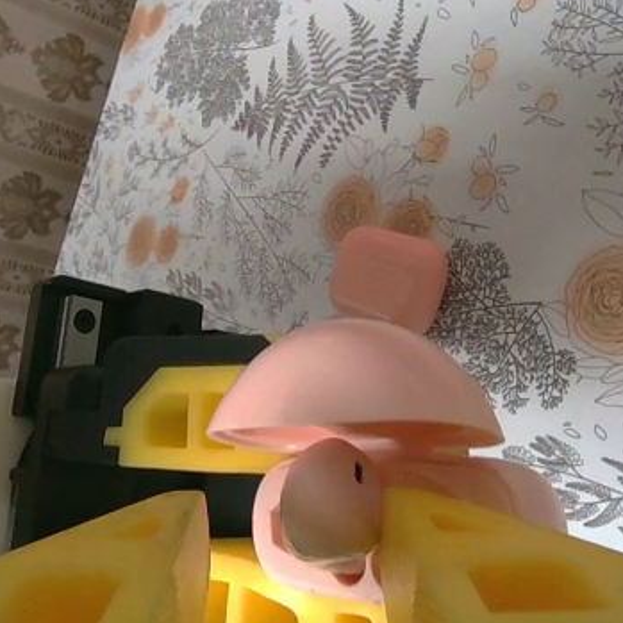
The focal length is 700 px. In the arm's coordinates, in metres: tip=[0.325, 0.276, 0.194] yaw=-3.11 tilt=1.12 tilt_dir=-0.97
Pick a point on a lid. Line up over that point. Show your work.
Lid: at (370, 384)
Going straight down, the gripper lands at: (306, 520)
Error right in the picture ≈ 0.014 m
Error up in the picture ≈ 0.016 m
Picture right, in the arm's axes = (cos(yaw), sin(yaw)) = (cos(-3.11), sin(-3.11)) = (-1.000, -0.032)
Picture up, in the arm's axes = (-sin(yaw), cos(yaw)) = (0.032, -1.000)
Move = error right × picture right + error up × picture up = 0.014 × (-1.000, -0.032) + 0.016 × (0.032, -1.000) = (-0.013, -0.016) m
Goal = tip + move = (0.325, 0.276) + (-0.013, -0.016) = (0.312, 0.260) m
Length of the move = √((-0.013)² + (-0.016)²) = 0.021 m
Lined up before moving (within 0.02 m)? 0.021 ≥ 0.02, so no
